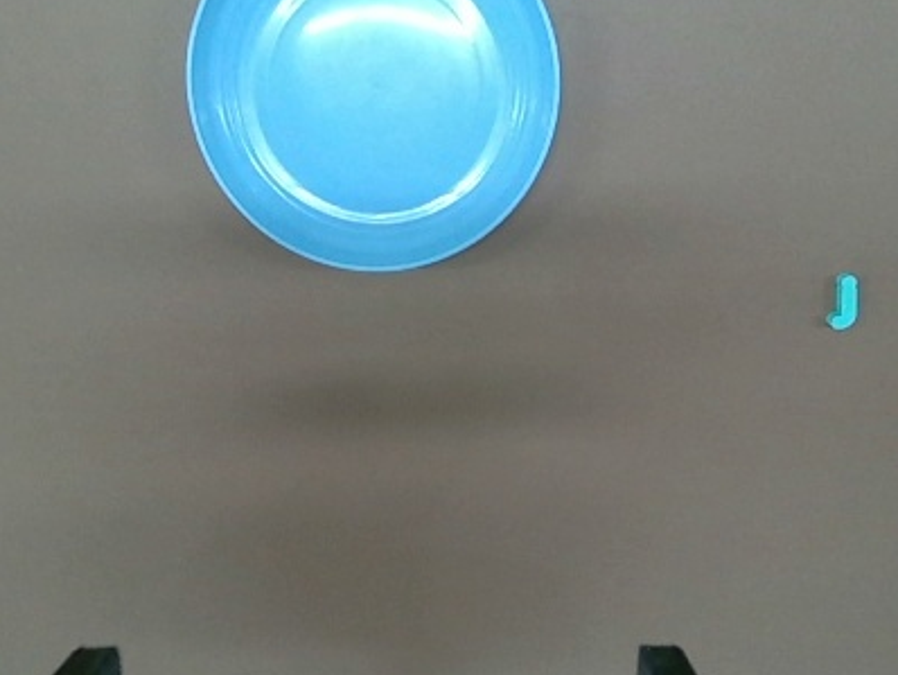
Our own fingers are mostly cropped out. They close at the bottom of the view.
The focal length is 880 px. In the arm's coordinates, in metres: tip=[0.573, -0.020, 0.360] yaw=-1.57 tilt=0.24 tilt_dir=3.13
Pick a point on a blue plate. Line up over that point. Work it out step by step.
Blue plate: pixel (373, 71)
Spot straight below the gripper: (418, 243)
Error right in the image ≈ -0.023 m
Error up in the image ≈ 0.094 m
Image right, in the arm's axes = (cos(yaw), sin(yaw)) = (cos(-1.57), sin(-1.57)) = (0.001, -1.000)
Image up, in the arm's axes = (-sin(yaw), cos(yaw)) = (1.000, 0.001)
Move = error right × image right + error up × image up = -0.023 × (0.001, -1.000) + 0.094 × (1.000, 0.001) = (0.094, 0.023) m
New position = tip + move = (0.573, -0.020) + (0.094, 0.023) = (0.667, 0.003) m
Distance to move = √(0.094² + 0.023²) = 0.097 m
Lined up before moving (within 0.02 m)? 0.097 ≥ 0.02, so no
